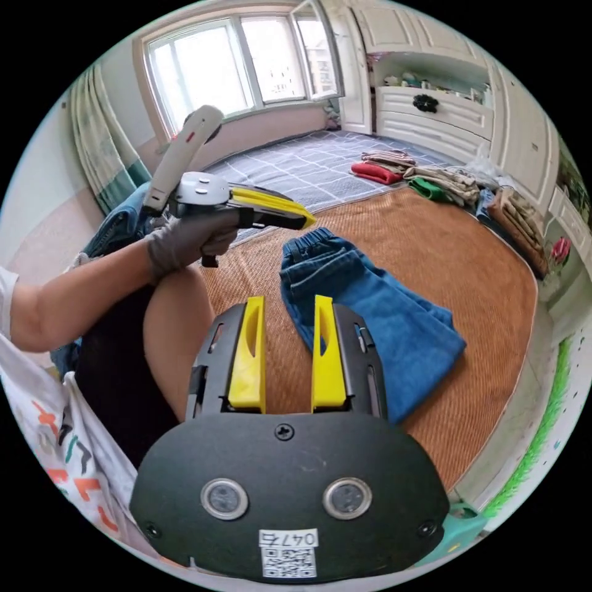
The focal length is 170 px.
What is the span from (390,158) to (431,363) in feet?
2.825

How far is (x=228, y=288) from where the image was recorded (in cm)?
36.1

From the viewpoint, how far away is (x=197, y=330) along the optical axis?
23.0 cm

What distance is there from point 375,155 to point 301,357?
93.7 cm

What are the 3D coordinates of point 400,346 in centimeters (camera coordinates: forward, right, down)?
(23.9, 16.3, 7.5)

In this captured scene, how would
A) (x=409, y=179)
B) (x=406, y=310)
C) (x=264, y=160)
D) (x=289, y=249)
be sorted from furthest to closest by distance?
(x=264, y=160) → (x=409, y=179) → (x=289, y=249) → (x=406, y=310)

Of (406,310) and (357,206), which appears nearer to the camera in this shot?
(406,310)

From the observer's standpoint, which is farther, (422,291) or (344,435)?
(422,291)

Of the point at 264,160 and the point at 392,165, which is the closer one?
the point at 392,165

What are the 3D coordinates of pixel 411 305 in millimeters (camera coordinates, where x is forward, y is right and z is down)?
(265, 200, 11)

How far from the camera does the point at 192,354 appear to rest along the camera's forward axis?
8.21 inches

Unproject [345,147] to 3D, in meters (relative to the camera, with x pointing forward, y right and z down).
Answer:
(0.997, 0.372, -1.165)

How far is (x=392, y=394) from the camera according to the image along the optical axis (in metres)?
0.201

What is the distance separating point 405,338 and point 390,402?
105 mm

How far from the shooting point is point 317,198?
21.74 inches

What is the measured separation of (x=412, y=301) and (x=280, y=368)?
248mm

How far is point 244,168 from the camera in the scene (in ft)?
3.173

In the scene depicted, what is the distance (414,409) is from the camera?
0.603ft

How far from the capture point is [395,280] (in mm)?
299

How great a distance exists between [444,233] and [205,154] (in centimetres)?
200.4

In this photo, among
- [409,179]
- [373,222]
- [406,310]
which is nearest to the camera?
[406,310]

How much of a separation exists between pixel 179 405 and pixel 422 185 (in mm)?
917

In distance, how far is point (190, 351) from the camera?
209mm
